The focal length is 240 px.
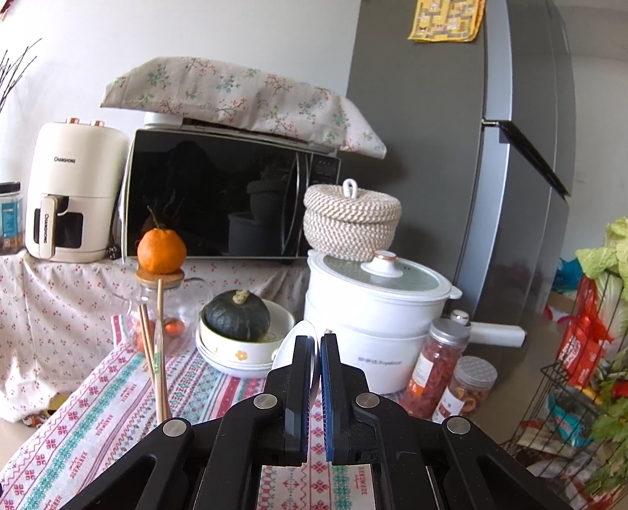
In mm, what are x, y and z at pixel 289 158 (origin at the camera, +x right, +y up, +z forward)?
(-56, 228, 595)

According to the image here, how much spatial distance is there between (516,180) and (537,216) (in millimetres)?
262

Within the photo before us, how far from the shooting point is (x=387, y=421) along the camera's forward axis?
2.68 inches

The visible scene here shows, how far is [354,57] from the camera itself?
87.8cm

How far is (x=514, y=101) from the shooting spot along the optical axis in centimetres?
44.6

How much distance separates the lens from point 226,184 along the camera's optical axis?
54.8 centimetres

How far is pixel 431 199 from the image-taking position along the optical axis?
0.658 metres

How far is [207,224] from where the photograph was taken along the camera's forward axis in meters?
0.555

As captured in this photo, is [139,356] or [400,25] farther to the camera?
[400,25]

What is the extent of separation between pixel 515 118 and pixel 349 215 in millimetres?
460

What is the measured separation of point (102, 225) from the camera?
50.4 centimetres

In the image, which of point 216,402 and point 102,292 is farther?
point 102,292

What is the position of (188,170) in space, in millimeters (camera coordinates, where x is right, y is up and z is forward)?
(-243, 179, 497)

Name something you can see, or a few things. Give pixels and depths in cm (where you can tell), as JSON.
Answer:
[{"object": "microwave", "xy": [228, 196], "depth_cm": 55.9}, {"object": "chopstick tops", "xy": [157, 353]}, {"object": "white pot", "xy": [373, 314], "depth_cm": 37.1}, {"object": "white spoon", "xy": [289, 344]}, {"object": "dark green squash", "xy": [238, 318], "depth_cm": 41.0}]

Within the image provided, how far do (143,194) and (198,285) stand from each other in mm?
206

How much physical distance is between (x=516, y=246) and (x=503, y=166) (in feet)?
0.781

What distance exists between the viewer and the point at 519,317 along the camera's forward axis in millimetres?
839

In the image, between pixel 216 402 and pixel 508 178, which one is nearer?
pixel 216 402
